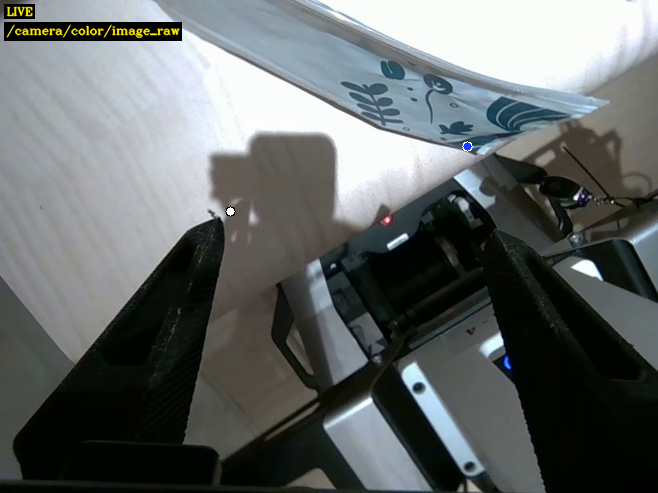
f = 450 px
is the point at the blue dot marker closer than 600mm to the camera yes
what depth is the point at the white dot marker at about 262mm
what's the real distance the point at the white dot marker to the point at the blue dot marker about 146mm
